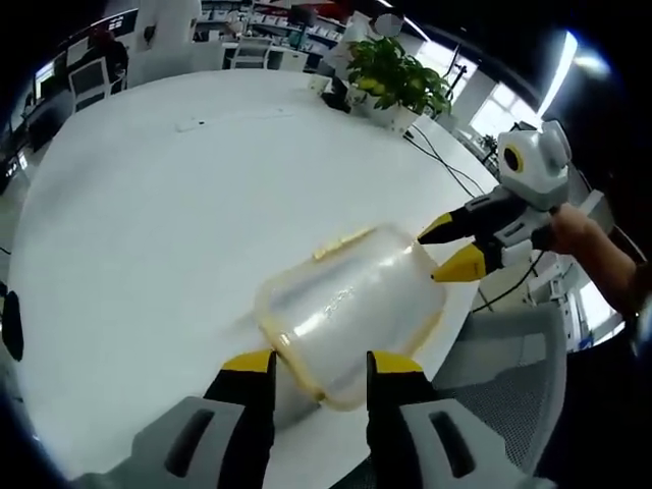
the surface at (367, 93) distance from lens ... 0.60 m
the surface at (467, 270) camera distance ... 0.15 m
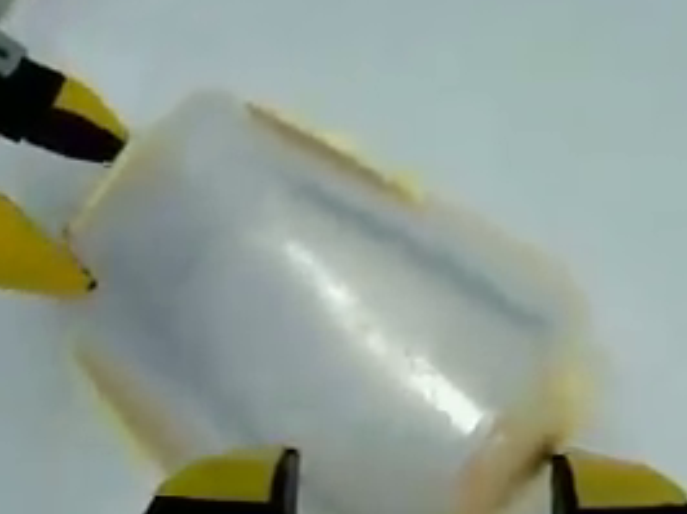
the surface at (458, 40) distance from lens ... 0.26 m
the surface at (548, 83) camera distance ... 0.23 m
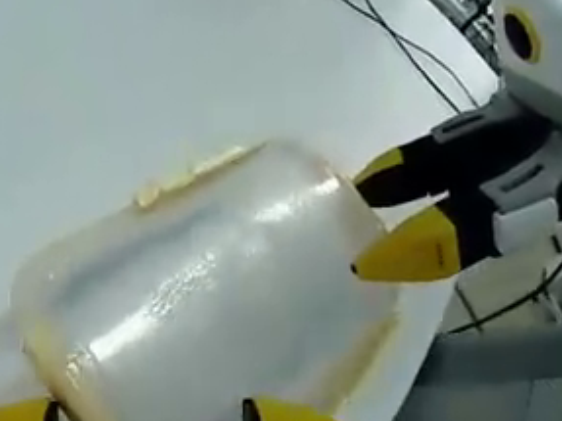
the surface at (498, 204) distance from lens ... 0.16 m
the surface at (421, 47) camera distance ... 0.87 m
